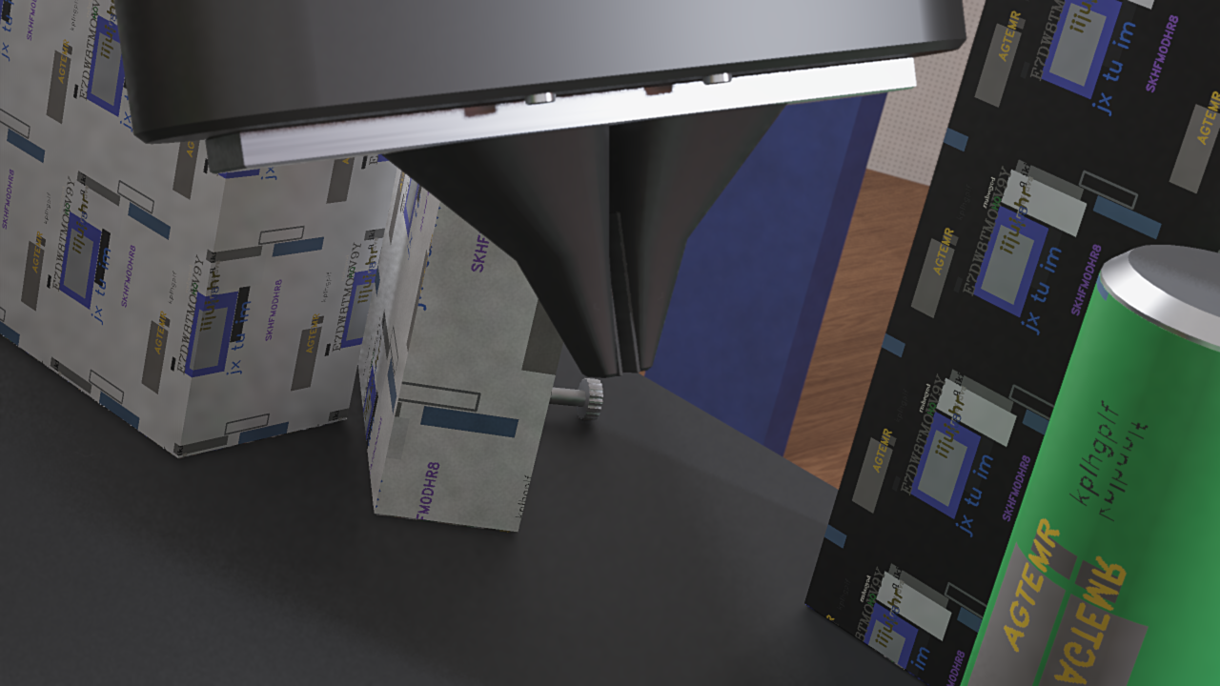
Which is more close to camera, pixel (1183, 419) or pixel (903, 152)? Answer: Pixel (1183, 419)
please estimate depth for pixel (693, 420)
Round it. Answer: ~64 centimeters
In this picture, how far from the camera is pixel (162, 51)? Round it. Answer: ~32 centimeters
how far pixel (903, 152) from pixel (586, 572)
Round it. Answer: ~291 centimeters
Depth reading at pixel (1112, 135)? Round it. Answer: ~47 centimeters
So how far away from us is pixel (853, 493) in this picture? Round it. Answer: ~53 centimeters
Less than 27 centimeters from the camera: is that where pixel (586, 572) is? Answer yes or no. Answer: No
